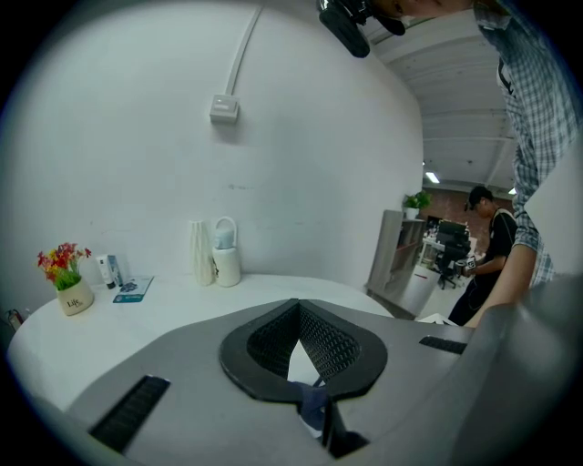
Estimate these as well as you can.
Which has the larger depth value, the spot at pixel (354, 248) or the spot at pixel (273, 305)?
spot at pixel (354, 248)
How far do you reckon the spot at pixel (354, 248) is from the spot at pixel (273, 305)? Measure in cm. Just the number.
84.4
From the camera's viewpoint, is the spot at pixel (347, 124) closer in than the spot at pixel (362, 305)?
Nope
Any idea how far the spot at pixel (360, 181) is from the spot at pixel (362, 305)? Measure in cm. Just the number.
64.4
Now find how far the spot at pixel (347, 124) is from the spot at pixel (182, 263). Measure in cm. Just the number.
98.8
What's the camera's distance to the spot at pixel (182, 263)? Measure in cm. Just the number.
42.0
